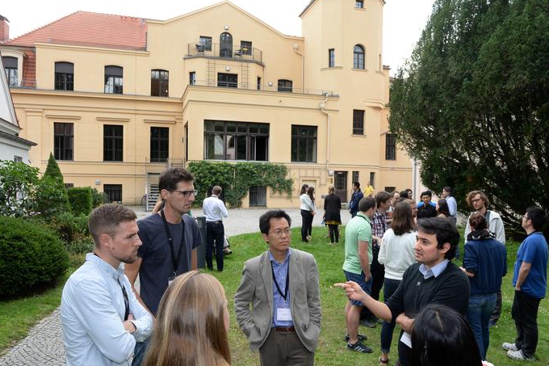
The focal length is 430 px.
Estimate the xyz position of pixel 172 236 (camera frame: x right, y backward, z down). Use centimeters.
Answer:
(-93, -397, 49)

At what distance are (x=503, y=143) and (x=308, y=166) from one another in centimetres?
1931

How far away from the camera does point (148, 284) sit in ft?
12.6

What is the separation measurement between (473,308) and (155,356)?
4.35m

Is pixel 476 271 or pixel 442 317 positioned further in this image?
pixel 476 271

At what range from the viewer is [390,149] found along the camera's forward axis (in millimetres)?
38050

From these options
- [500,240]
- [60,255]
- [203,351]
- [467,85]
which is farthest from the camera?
[467,85]

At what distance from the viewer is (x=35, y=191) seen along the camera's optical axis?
12015 millimetres

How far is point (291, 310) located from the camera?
141 inches

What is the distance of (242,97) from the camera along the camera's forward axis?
103 ft

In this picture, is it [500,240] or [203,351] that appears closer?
[203,351]

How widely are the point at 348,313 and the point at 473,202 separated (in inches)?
114

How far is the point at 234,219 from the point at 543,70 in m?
15.9

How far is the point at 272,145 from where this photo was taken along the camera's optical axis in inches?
1275

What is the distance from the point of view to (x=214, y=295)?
181 cm

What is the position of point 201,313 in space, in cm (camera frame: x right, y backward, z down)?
(-30, -176, 53)

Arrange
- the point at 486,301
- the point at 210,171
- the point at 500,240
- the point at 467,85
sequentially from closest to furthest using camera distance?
the point at 486,301 < the point at 500,240 < the point at 467,85 < the point at 210,171

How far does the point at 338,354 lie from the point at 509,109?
1104cm

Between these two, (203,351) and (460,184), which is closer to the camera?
(203,351)

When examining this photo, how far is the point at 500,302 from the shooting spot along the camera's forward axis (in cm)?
722

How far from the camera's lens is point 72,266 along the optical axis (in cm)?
1122

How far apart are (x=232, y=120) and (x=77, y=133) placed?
12.7 m

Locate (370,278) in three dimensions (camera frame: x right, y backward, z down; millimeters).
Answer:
(1426, -6337, 1407)
